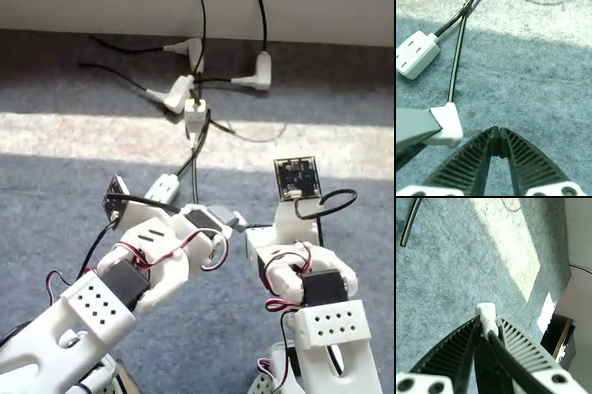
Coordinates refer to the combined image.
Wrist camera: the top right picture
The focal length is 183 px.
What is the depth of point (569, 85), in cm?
20.8
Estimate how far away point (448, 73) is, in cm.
21.3
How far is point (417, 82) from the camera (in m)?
0.212
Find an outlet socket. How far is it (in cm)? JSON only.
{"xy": [413, 52], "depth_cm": 19.8}
